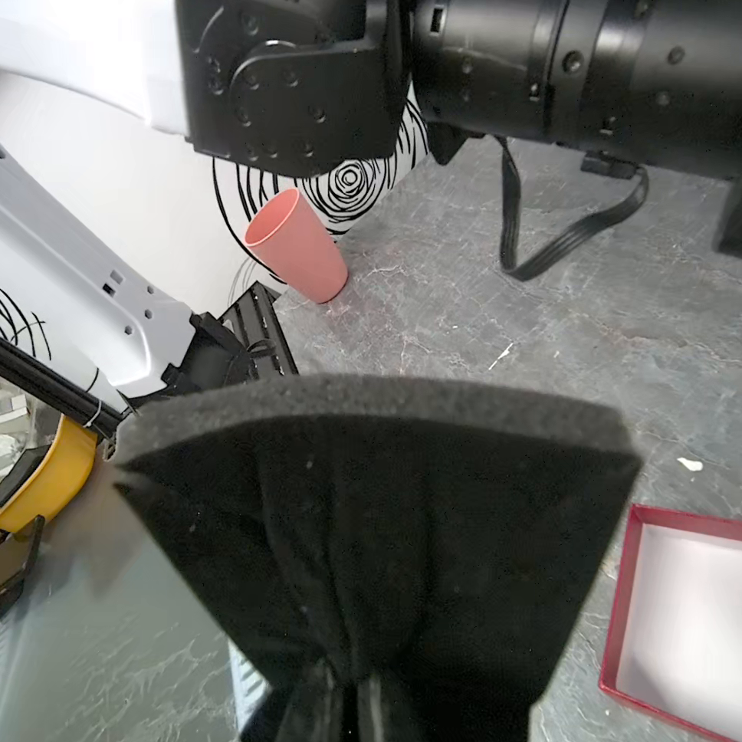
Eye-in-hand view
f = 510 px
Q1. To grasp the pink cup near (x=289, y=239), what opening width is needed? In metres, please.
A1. 0.068m

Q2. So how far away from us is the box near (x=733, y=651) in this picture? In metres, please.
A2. 0.222m

